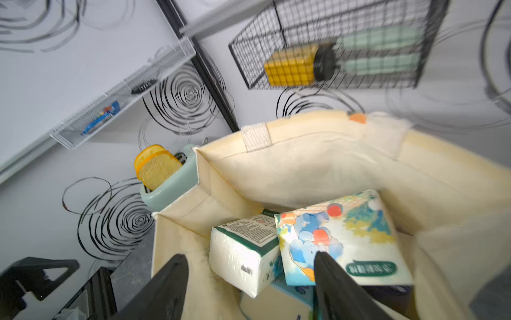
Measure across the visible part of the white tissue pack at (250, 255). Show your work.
Real size ≈ 10.3 cm
Edges: (208, 261), (280, 251)
Size in the image = √((280 − 208)² + (261 − 251)²) = 73 px
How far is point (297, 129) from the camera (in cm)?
24.8
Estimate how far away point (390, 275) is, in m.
0.177
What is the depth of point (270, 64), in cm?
29.5
